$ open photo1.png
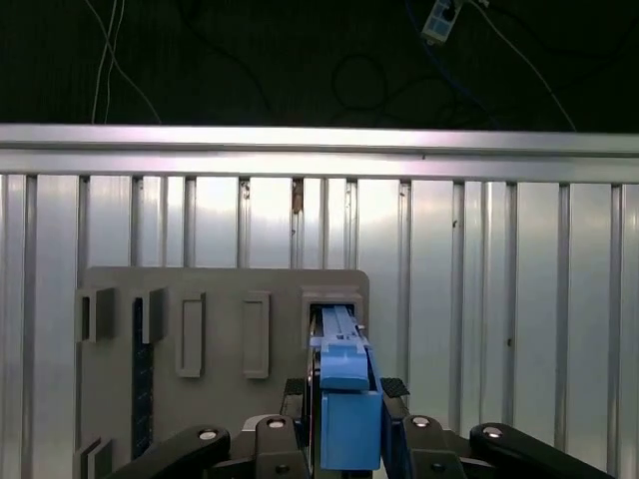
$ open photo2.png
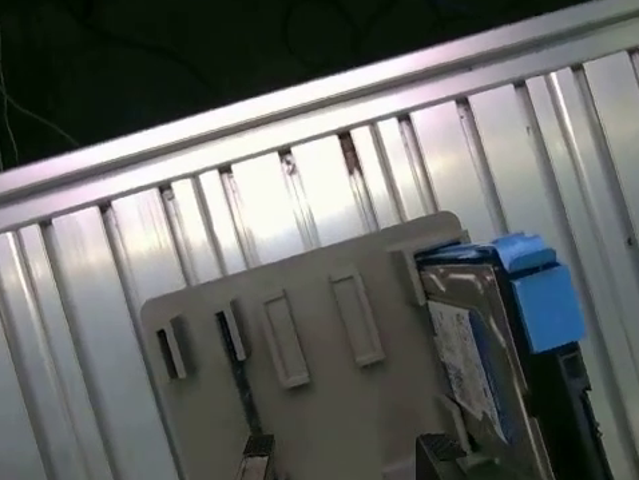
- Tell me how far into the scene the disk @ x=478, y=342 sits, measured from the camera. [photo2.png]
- 22.4 centimeters
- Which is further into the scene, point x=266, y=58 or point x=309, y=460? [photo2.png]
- point x=266, y=58
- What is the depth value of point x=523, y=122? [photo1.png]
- 111.7 centimeters
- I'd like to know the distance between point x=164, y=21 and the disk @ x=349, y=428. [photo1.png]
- 127.8 centimeters
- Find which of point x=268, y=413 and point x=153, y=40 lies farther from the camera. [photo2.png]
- point x=153, y=40
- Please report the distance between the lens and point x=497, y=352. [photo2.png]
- 20.1 centimeters
